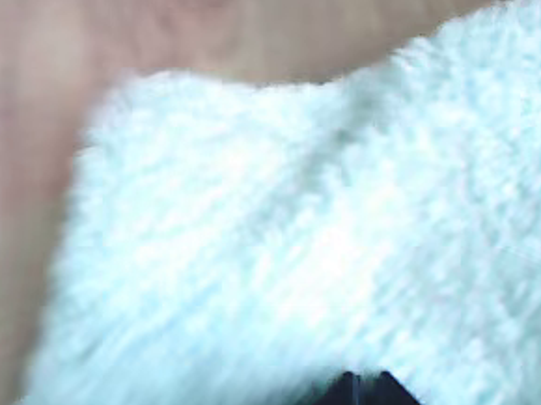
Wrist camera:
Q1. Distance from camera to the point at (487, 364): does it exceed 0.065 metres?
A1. yes

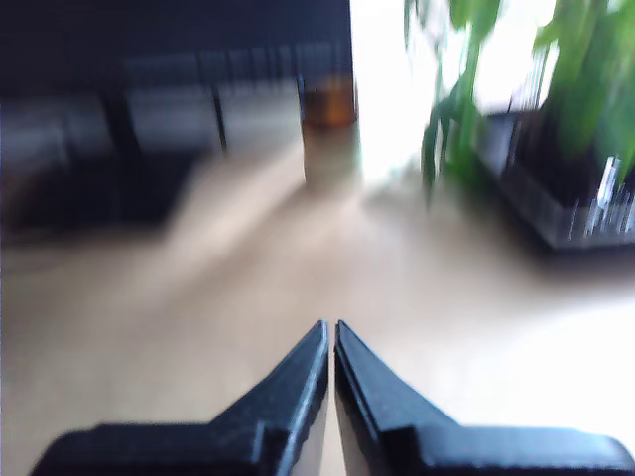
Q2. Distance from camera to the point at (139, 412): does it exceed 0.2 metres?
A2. yes

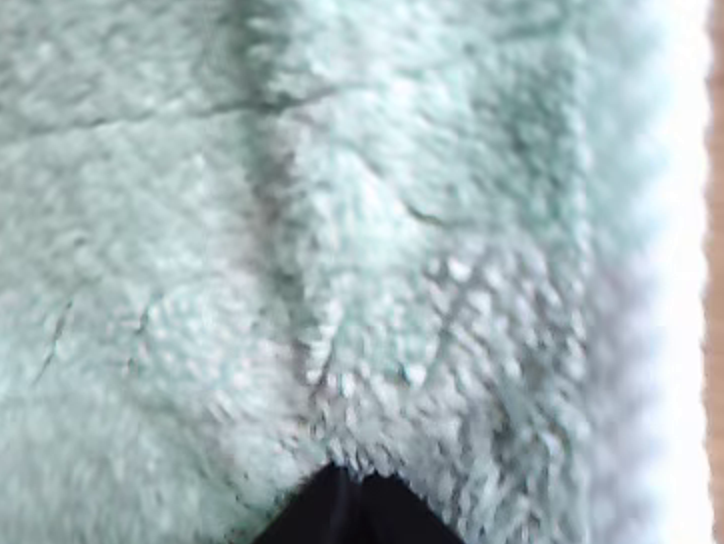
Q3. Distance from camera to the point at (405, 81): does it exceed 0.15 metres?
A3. no

